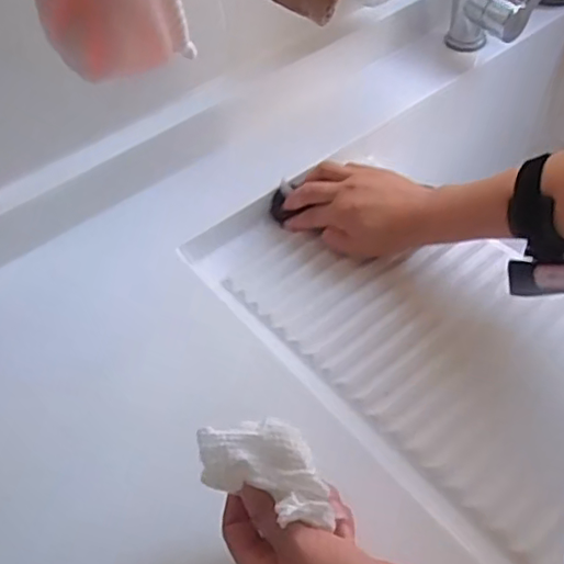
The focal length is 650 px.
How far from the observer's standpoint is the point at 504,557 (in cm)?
40.8

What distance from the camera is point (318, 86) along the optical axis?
0.752 metres

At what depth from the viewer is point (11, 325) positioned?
626mm

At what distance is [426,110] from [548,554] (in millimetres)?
474

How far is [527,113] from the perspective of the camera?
77.1 centimetres

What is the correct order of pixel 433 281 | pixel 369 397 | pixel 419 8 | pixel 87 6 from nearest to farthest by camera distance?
pixel 87 6 → pixel 369 397 → pixel 433 281 → pixel 419 8

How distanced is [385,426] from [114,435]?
0.298 metres

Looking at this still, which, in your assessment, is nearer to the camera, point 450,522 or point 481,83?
point 450,522

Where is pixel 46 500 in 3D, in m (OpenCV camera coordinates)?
(-0.207, 0.193, 0.588)

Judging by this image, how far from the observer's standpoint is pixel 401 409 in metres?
0.485

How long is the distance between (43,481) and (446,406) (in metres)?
0.368

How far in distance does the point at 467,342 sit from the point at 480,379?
34mm

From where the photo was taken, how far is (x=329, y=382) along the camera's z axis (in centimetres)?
50.8

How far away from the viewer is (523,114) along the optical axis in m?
0.770

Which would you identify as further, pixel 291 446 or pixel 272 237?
pixel 272 237

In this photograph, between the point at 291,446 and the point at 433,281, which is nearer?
the point at 291,446

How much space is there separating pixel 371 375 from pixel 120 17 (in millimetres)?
310

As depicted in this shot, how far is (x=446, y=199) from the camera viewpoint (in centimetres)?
51.8

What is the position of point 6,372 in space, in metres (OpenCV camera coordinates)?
(-0.256, 0.084, 0.618)

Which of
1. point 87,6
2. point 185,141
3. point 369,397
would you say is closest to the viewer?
point 87,6

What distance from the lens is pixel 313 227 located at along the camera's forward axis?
60.2 centimetres

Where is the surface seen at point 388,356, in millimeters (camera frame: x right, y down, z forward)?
(85, 59, 518)
